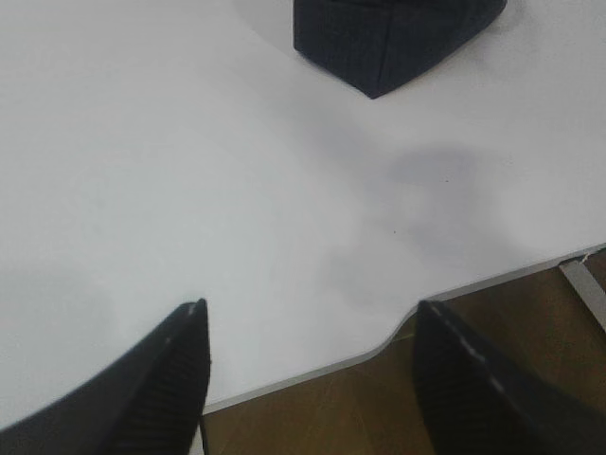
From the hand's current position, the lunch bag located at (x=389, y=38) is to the right.
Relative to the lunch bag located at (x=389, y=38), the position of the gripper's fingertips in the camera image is lower.
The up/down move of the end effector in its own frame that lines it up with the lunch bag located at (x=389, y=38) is 0.07 m up.
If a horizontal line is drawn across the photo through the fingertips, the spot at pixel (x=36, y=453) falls below it.
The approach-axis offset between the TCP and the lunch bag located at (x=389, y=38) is 0.36 m.
